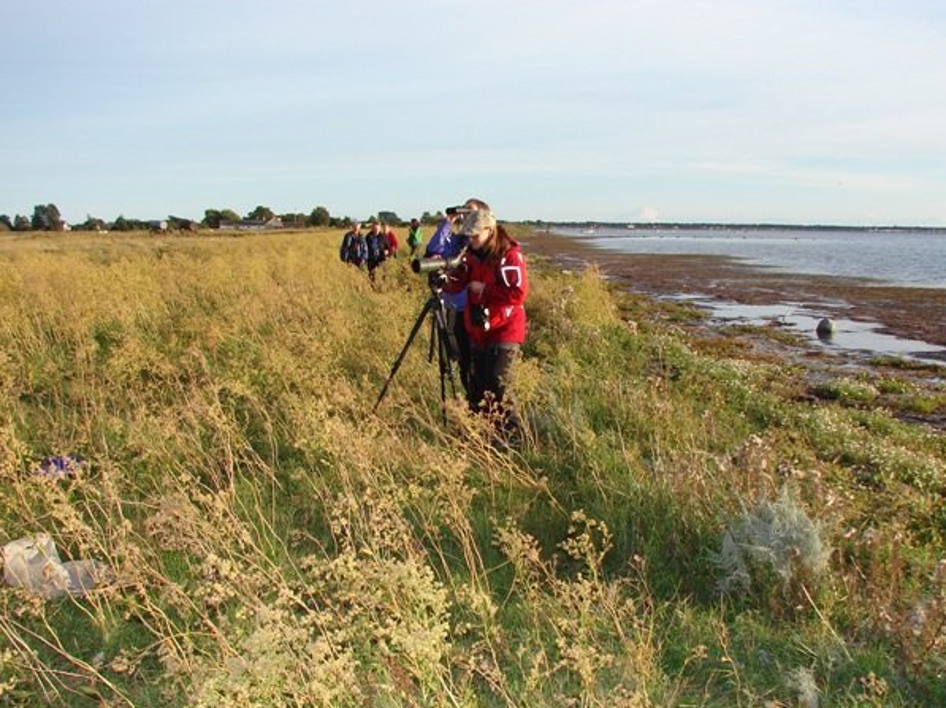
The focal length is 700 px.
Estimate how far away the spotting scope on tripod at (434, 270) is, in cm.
544.5
